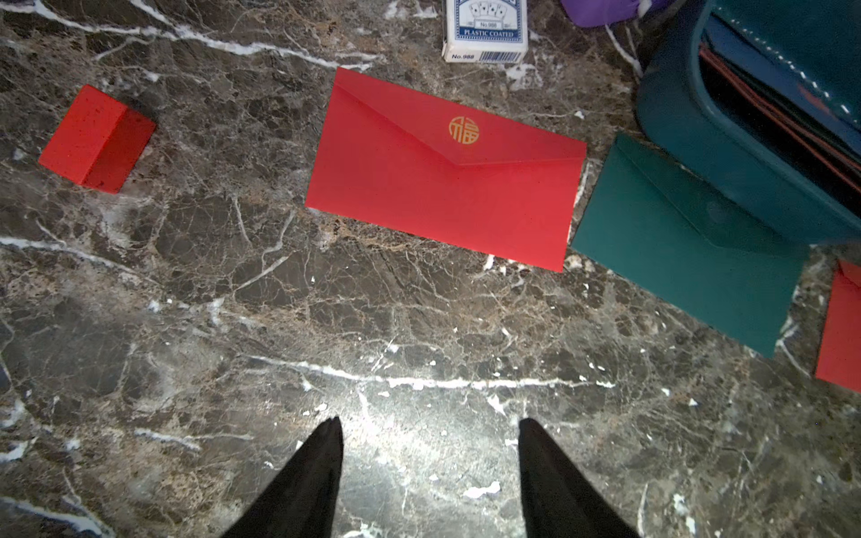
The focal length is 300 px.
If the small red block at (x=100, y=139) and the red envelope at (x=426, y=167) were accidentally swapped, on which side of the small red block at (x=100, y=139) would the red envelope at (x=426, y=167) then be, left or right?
Left
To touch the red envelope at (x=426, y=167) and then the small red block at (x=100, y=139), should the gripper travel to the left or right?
Left
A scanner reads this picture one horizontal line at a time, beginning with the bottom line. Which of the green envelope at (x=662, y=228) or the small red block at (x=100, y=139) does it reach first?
The green envelope
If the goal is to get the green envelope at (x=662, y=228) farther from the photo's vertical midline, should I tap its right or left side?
Left
